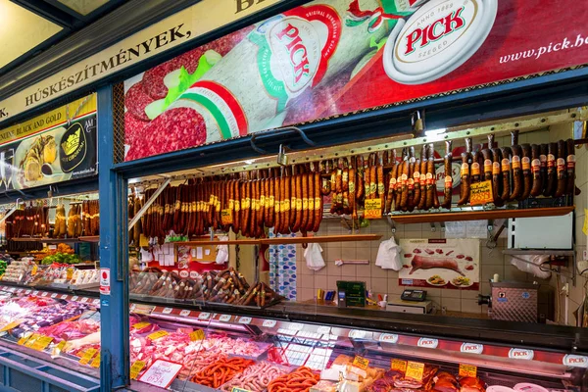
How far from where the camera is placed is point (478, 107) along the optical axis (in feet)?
5.26

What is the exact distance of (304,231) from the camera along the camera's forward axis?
2850mm

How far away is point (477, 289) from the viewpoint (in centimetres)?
720

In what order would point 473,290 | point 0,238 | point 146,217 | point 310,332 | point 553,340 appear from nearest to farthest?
point 553,340 → point 310,332 → point 146,217 → point 0,238 → point 473,290

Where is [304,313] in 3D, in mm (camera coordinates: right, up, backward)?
(87, -988, -3086)

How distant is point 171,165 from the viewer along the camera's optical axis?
2.66 m

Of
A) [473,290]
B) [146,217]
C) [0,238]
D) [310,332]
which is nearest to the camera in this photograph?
[310,332]

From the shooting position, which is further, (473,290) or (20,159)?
(473,290)

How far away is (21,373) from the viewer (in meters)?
3.34

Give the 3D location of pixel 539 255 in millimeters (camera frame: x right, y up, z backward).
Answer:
(3417, -825, -5090)

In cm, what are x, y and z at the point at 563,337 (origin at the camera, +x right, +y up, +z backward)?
(165, -86, -223)

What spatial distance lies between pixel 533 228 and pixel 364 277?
4.10 metres

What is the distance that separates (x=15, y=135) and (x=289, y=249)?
6.28 meters

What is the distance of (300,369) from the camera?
271cm

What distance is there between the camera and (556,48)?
136 centimetres

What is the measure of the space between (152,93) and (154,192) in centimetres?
106

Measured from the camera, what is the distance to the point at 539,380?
2195 mm

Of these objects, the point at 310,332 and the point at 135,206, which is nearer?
the point at 310,332

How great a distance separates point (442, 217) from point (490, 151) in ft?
1.89

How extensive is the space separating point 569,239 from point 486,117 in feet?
12.1

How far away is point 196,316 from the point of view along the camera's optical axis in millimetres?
3328

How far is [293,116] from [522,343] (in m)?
1.94

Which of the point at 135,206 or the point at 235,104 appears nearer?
the point at 235,104
